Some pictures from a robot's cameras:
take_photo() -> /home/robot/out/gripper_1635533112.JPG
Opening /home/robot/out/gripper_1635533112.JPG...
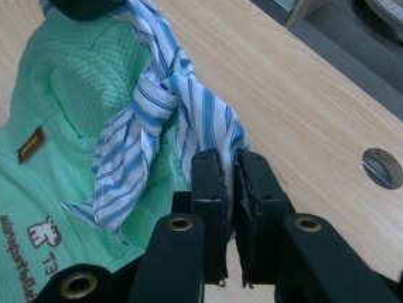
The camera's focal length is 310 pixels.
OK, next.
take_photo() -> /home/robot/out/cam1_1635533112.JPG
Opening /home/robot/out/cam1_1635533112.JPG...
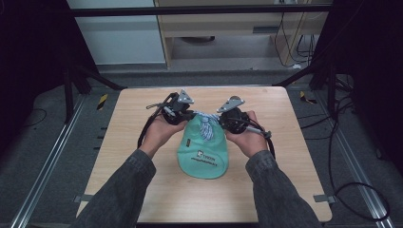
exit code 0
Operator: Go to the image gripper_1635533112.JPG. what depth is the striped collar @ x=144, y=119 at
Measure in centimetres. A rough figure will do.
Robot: 11
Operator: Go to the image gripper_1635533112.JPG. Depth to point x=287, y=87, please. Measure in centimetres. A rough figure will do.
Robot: 35
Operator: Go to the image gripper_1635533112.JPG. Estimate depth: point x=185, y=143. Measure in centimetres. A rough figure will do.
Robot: 10
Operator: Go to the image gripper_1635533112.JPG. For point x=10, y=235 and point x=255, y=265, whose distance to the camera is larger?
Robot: point x=10, y=235
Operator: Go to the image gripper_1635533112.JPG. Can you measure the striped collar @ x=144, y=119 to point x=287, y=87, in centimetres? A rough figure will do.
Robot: 28
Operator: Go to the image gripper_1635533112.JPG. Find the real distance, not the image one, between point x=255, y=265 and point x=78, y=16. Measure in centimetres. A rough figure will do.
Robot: 12
